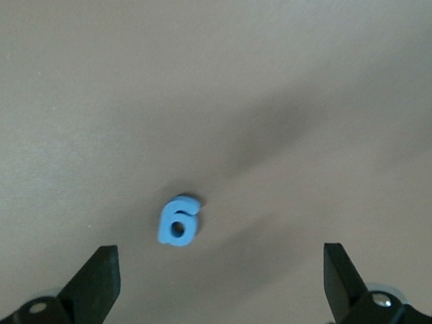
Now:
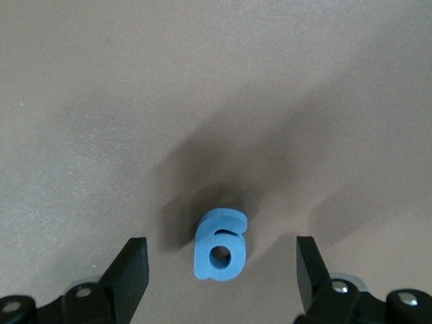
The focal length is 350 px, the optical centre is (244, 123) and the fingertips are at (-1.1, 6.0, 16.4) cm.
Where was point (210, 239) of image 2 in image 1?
[171, 216]
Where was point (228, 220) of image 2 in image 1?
[185, 205]
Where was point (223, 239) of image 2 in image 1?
[180, 217]
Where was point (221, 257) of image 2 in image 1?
[178, 230]
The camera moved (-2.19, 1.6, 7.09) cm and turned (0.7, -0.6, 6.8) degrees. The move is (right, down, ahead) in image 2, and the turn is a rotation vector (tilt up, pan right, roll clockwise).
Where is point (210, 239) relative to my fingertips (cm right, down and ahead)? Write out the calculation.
Match in image 1: (171, 216)
Lens distortion: small
Corrected for the turn = (171, 216) rotated by (-0.7, 0.6, -6.8) degrees = (186, 228)
Shift in x = 186 - 210 = -24 px
Pixels from centre = 186 - 244 = -58 px
Depth = (focal length · move right - pixels from centre · move ahead) / shift = (350 · (-2.19) - (-58) · 7.09) / (-24) = (-766.5 - (-411.22)) / (-24) = -355.28 / (-24) = 14.8 cm
Right of the camera = (x - centre x) · depth / focal length = (210 - 244) · 14.8 / 350 = -1.4 cm
Down from the camera = (y - centre y) · depth / focal length = (239 - 123) · 14.8 / 350 = 4.9 cm
Offset = (right, down, depth) - fingertips = (-1.4, 4.9, 14.8) - (-1.1, 6.0, 16.4) = (-0.3, -1.1, -1.6) cm
Is that point where the fingertips would close? maybe
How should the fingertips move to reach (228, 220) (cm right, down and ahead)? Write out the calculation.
Match in image 1: (185, 205)
Lens distortion: small
Corrected for the turn = (185, 205) rotated by (-0.7, 0.6, -6.8) degrees = (199, 216)
Shift in x = 199 - 228 = -29 px
Pixels from centre = 199 - 244 = -45 px
Depth = (focal length · move right - pixels from centre · move ahead) / shift = (350 · (-2.19) - (-45) · 7.09) / (-29) = (-766.5 - (-319.05)) / (-29) = -447.45 / (-29) = 15.4 cm
Right of the camera = (x - centre x) · depth / focal length = (228 - 244) · 15.4 / 350 = -0.7 cm
Down from the camera = (y - centre y) · depth / focal length = (220 - 123) · 15.4 / 350 = 4.3 cm
Offset = (right, down, depth) - fingertips = (-0.7, 4.3, 15.4) - (-1.1, 6.0, 16.4) = (0.4, -1.7, -1.0) cm
Is that point where the fingertips would close? maybe
